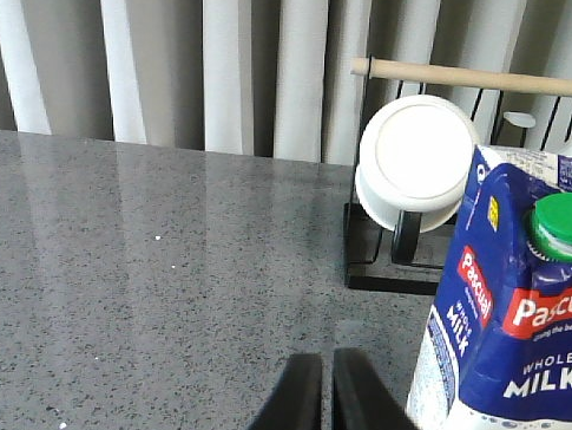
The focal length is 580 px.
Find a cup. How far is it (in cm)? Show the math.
Position in the image: (418, 141)
Edges: (393, 230), (432, 96)
Apparent span = sqrt((432 - 393)^2 + (230 - 96)^2) = 140 px
True span: about 10.8 cm
Depth = focal length * true span / apparent span = 580 * 10.8 / 140 = 44.7 cm
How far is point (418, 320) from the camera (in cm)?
47.0
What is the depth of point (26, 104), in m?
0.671
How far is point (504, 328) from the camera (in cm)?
22.4
